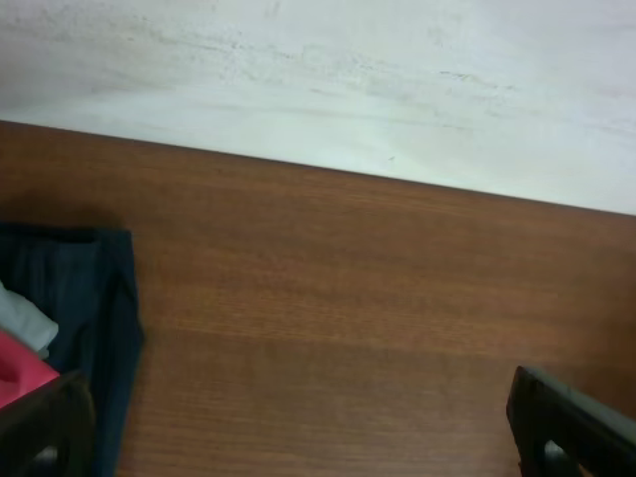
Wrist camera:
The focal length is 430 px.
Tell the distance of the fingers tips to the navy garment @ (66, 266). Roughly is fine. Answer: 24 cm.
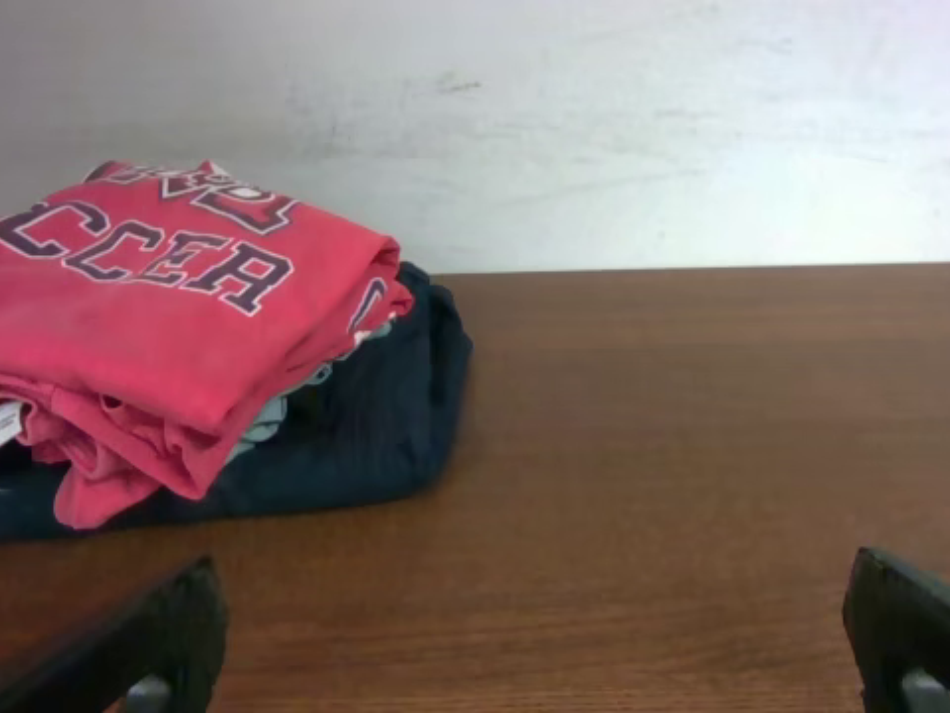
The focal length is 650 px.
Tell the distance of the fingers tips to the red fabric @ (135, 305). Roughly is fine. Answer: 27 cm.
